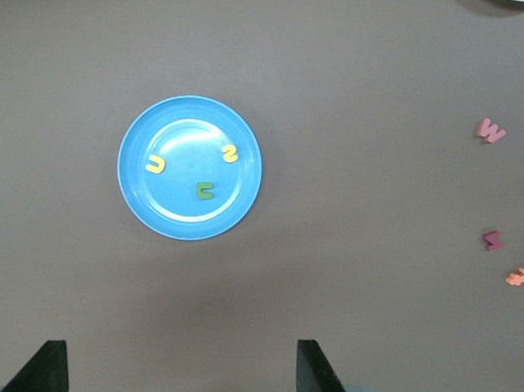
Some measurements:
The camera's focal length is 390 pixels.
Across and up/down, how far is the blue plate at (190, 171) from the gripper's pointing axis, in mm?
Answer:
left: 15; up: 70
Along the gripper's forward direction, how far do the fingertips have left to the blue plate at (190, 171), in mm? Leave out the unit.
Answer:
395
